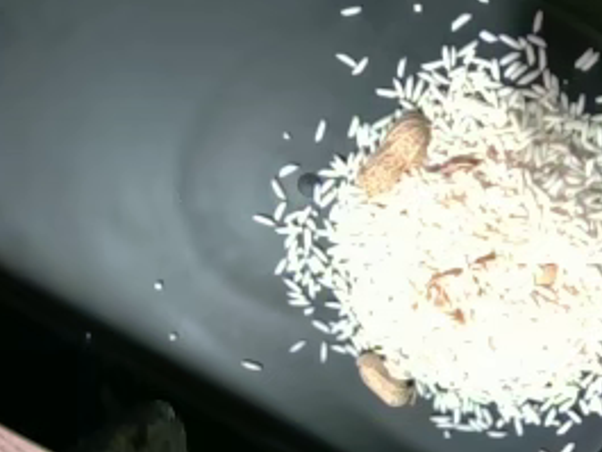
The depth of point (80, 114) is 24.3 centimeters.
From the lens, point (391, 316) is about 23.2 centimeters away.
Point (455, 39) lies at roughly 20.7 centimeters from the camera.
